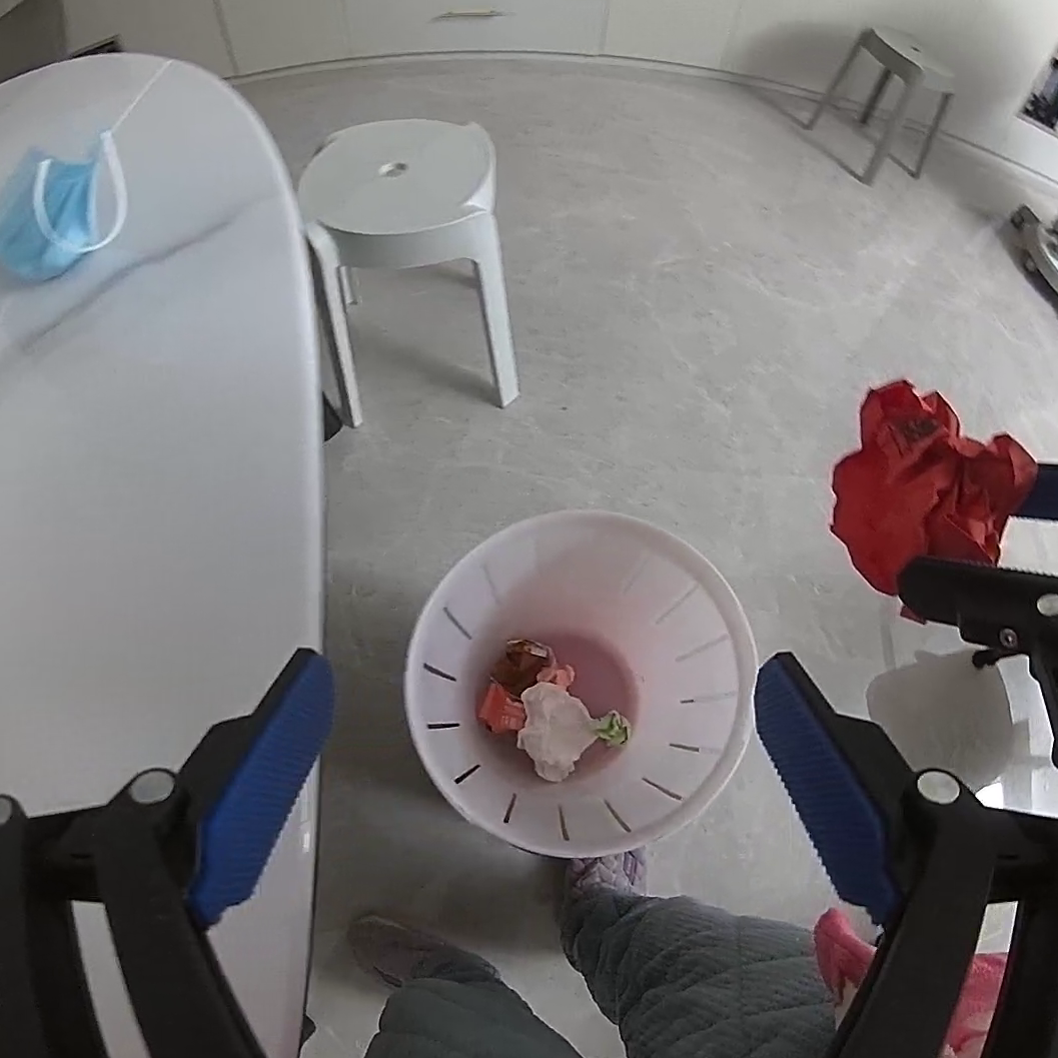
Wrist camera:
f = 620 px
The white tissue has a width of 8 centimeters.
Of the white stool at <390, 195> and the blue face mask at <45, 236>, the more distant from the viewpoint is the white stool.
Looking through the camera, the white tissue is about 60 centimeters away.
